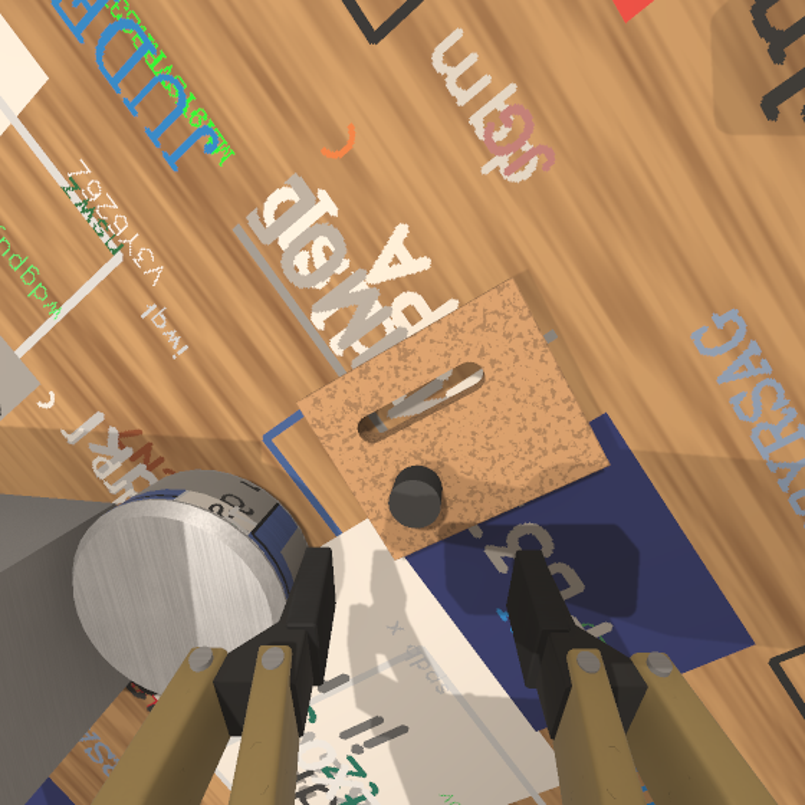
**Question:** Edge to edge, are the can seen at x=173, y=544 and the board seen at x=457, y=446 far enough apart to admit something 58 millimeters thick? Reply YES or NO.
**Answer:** NO.

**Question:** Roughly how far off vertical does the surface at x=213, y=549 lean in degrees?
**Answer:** 90 deg.

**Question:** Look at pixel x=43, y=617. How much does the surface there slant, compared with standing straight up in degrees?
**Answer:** 0 deg.

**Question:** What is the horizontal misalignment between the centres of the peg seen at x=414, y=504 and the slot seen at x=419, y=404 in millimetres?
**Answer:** 31 millimeters.

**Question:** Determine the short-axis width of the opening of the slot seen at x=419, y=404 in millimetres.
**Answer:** 10 millimeters.

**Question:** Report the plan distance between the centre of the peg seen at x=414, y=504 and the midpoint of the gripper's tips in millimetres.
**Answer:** 13 millimeters.

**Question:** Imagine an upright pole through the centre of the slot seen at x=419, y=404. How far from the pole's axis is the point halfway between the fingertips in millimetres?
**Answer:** 43 millimeters.

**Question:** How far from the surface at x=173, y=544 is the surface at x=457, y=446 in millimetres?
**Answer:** 103 millimeters.

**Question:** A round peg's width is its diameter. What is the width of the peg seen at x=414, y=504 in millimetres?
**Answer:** 18 millimeters.

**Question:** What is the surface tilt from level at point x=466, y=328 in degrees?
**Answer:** 0 deg.

